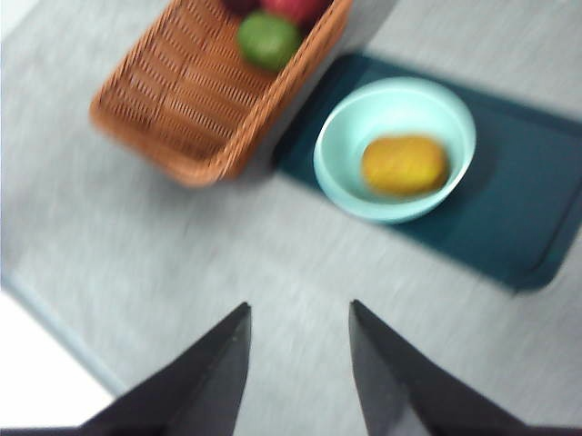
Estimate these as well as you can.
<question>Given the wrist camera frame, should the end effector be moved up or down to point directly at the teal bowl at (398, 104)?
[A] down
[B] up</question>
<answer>B</answer>
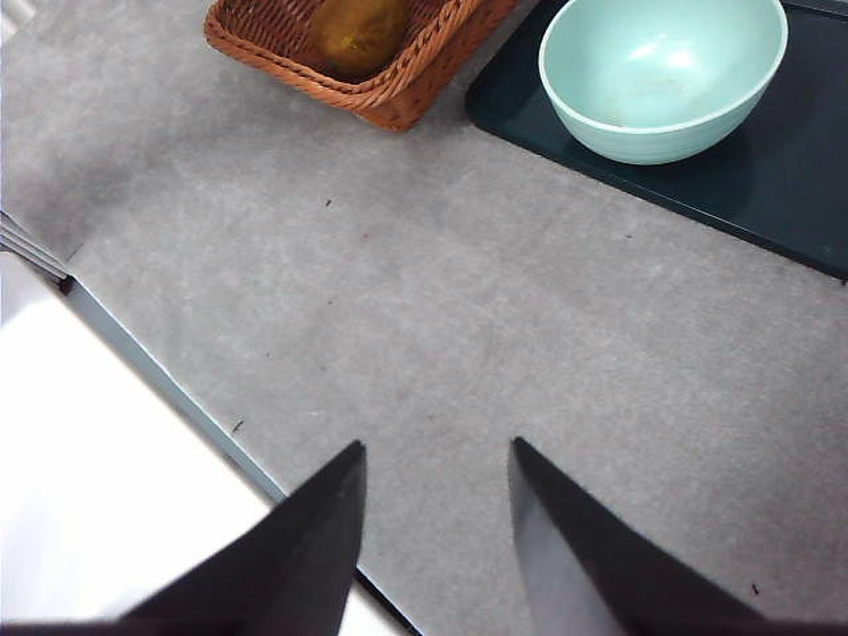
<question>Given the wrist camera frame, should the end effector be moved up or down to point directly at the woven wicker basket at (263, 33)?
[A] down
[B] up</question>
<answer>B</answer>
